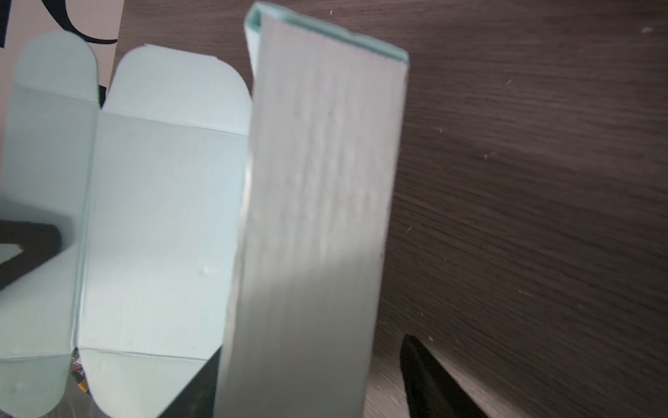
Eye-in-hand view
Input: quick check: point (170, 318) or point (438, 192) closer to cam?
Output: Point (438, 192)
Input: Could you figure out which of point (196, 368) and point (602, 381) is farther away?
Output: Point (196, 368)
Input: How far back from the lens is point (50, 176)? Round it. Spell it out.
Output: Thirteen centimetres
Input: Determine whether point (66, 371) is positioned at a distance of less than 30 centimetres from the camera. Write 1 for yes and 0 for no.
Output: 1
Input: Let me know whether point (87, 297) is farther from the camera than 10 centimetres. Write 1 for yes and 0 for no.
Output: 1
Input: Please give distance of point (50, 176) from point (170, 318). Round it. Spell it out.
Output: Ten centimetres
